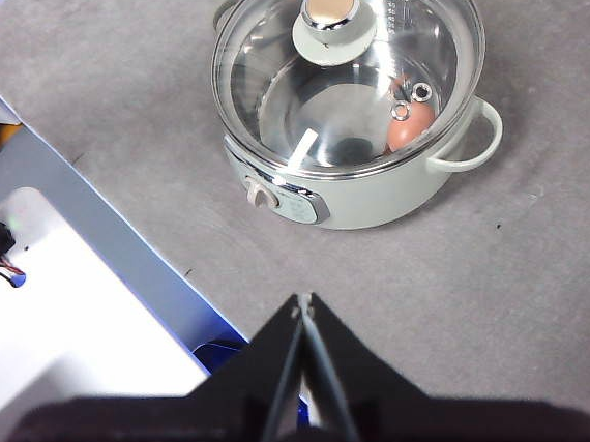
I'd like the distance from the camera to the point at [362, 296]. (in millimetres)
472 millimetres.
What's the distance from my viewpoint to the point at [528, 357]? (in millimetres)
424 millimetres.
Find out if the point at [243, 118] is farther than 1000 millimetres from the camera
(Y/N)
N.
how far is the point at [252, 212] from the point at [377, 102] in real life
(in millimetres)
186 millimetres.
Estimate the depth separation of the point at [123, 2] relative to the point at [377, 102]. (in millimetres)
170 millimetres.
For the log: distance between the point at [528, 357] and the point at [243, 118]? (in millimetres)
343 millimetres.
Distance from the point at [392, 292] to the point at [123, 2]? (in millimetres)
567 millimetres.
